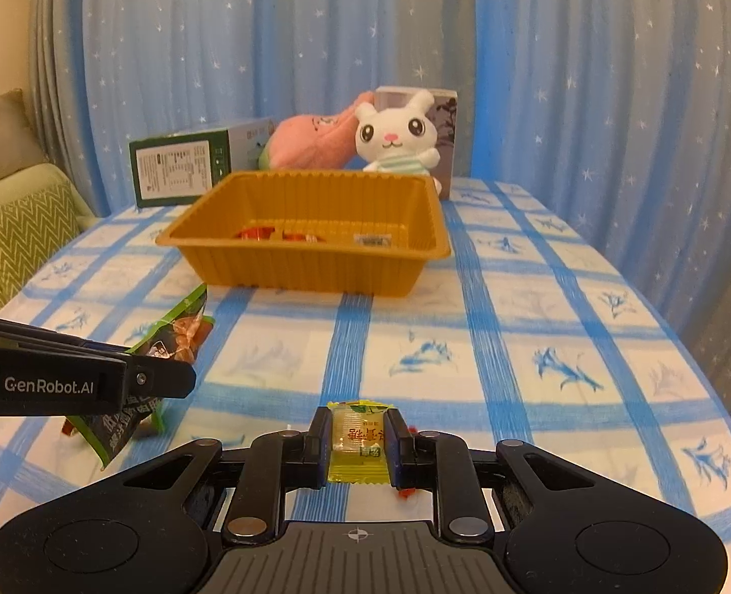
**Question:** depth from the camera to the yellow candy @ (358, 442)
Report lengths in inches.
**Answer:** 4.9 in from the camera.

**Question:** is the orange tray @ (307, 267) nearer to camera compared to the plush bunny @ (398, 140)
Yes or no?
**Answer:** yes

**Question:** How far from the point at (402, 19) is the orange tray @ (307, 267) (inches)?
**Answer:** Estimated: 24.9 in.

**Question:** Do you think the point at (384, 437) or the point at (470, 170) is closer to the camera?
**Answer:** It looks like the point at (384, 437) is nearer.

